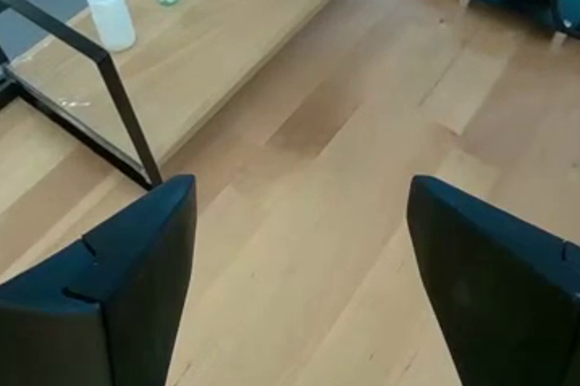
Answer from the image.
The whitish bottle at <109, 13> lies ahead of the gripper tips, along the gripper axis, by 38.3 cm.
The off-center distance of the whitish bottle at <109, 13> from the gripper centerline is 14.4 cm to the left.
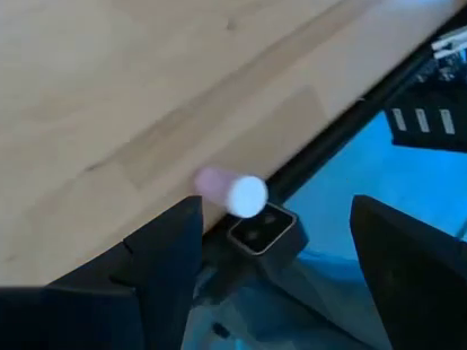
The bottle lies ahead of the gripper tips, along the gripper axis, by 10.8 cm.
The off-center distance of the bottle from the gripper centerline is 1.6 cm to the left.
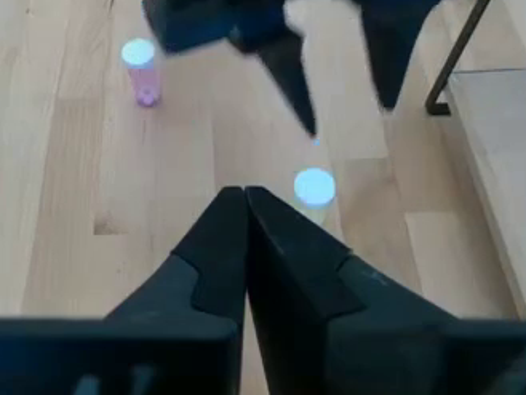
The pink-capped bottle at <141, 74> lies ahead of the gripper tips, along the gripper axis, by 31.1 cm.
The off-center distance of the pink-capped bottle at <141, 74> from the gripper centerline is 5.0 cm to the left.
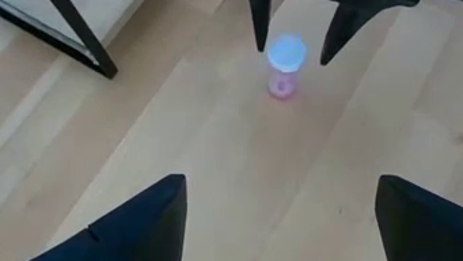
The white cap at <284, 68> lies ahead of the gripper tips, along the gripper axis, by 20.3 cm.
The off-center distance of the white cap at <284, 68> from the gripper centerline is 1.9 cm to the right.
